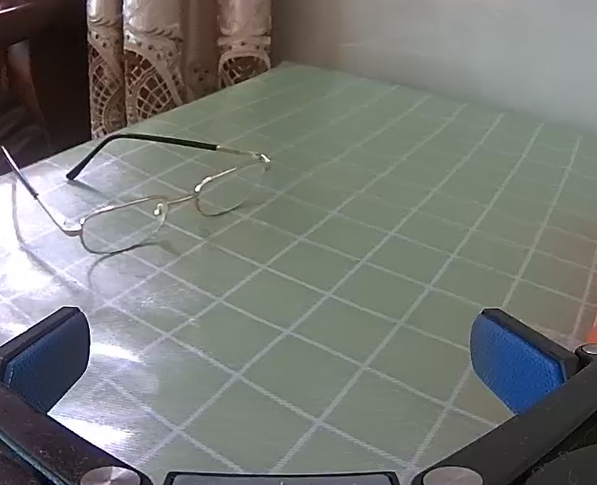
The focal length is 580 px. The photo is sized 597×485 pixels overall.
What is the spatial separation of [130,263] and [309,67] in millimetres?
378

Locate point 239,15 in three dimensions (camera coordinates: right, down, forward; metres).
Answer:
(-0.063, -0.242, 0.592)

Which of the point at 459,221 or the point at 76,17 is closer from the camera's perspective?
the point at 459,221

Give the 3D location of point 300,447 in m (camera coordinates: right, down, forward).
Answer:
(0.001, 0.071, 0.193)

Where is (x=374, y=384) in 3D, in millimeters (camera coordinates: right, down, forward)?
(29, 55, 220)

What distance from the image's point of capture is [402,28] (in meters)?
0.573

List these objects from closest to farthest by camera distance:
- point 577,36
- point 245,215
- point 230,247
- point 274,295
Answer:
point 274,295 < point 230,247 < point 245,215 < point 577,36

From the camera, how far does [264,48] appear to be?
619 mm

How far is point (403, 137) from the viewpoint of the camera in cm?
43.5

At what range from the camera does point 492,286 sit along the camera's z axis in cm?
27.5

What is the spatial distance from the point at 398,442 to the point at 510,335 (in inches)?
3.59

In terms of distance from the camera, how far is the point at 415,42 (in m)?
0.571

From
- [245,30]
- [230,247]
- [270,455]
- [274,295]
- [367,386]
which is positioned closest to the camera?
[270,455]

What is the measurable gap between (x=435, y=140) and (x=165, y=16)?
0.319m

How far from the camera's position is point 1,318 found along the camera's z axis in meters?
0.234

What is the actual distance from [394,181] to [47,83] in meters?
0.494

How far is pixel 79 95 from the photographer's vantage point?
68.2cm

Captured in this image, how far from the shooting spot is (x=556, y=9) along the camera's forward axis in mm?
475

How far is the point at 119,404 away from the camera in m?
0.203

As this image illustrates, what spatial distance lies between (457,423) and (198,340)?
10.8 cm

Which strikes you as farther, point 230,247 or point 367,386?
point 230,247

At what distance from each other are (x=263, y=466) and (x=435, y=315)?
0.110 metres

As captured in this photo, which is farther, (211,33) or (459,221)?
(211,33)
